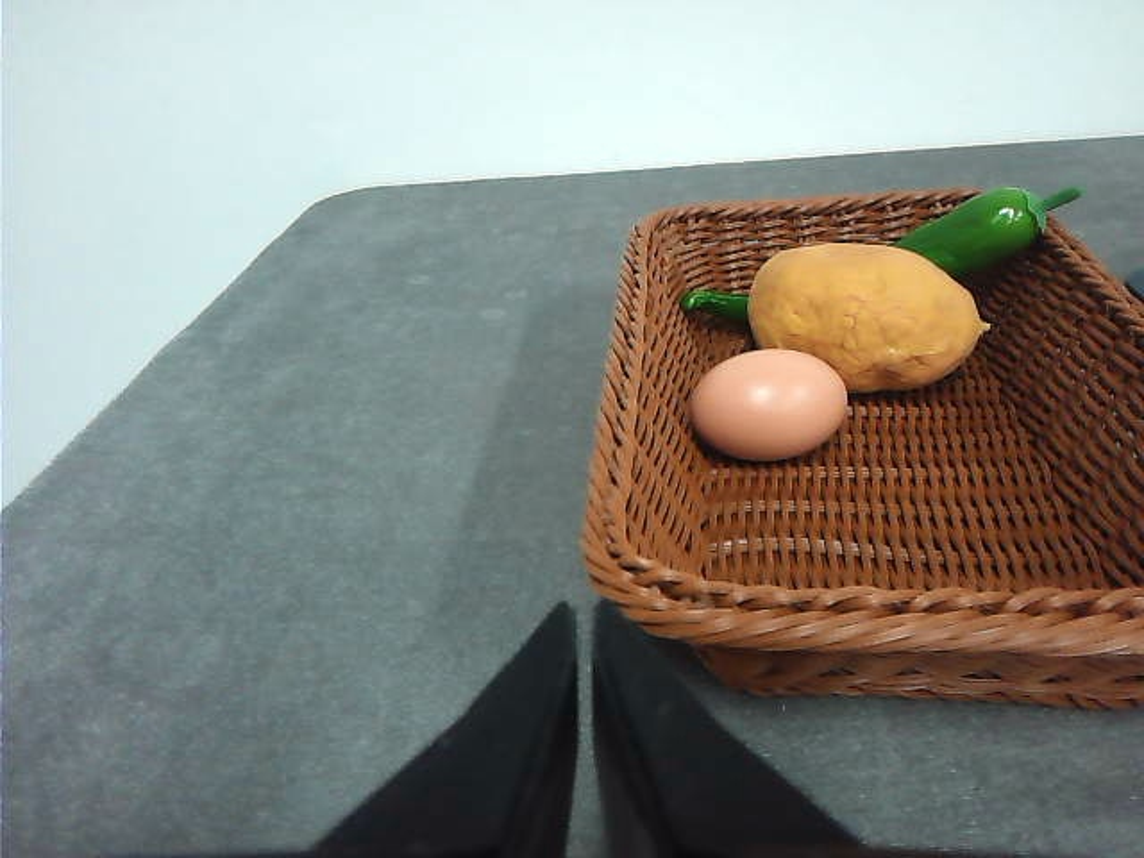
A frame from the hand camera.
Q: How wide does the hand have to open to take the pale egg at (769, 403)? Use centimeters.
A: I'd estimate 6.0 cm.
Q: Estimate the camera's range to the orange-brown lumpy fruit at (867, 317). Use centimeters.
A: 32.1 cm or so.
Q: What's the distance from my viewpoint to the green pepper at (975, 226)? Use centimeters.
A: I'd estimate 36.1 cm.
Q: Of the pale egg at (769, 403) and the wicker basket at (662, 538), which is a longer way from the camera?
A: The pale egg lies farther out.
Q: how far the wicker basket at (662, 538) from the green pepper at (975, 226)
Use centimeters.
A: About 22.0 cm, straight-line.
